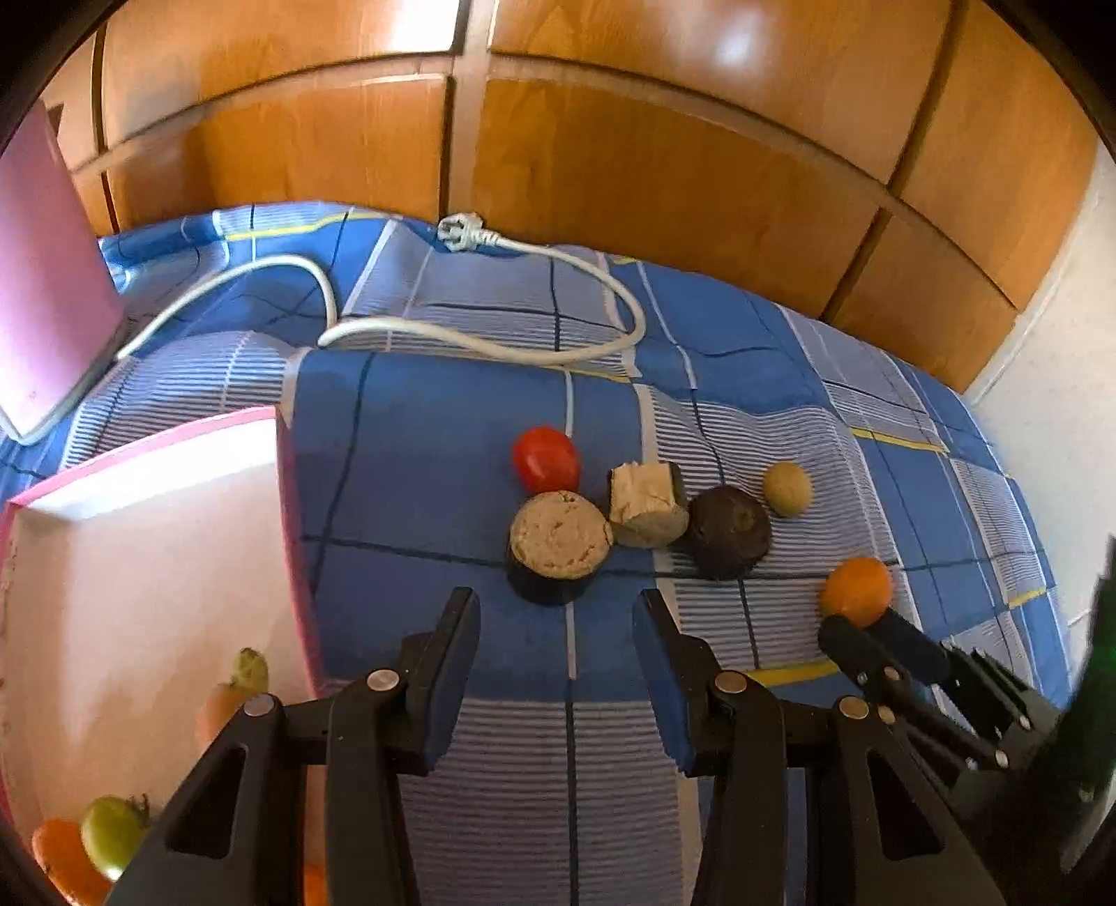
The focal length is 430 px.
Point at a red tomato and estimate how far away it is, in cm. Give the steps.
Pixel: (546, 459)
Edges: (512, 462), (579, 456)
Size in the image = √((579 − 512)² + (462 − 456)²) = 67 px
Physical size ≈ 2.6 cm
Depth = focal length × physical size ÷ size in the image = 430 × 2.6 ÷ 67 = 16.7 cm
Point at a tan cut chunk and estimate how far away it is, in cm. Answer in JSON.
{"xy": [646, 502], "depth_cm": 15.4}
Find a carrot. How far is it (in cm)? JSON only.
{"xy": [224, 704], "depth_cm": 8.0}
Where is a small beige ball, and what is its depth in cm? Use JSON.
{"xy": [787, 488], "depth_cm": 18.5}
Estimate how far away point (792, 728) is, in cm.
6.3
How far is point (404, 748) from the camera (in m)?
0.063
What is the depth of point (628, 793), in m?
0.113
